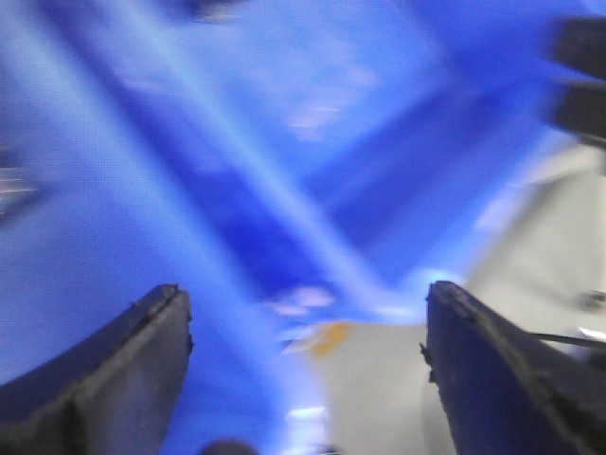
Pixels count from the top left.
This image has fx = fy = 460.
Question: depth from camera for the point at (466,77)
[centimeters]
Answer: About 58.5 cm

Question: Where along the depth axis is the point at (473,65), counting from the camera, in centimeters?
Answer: About 57.3 cm

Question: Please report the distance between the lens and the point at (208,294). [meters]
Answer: About 0.207 m

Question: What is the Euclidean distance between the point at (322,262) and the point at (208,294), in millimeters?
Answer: About 63 mm

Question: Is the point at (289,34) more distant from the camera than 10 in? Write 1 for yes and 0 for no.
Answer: 1

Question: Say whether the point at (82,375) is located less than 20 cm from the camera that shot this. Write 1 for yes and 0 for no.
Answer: 1

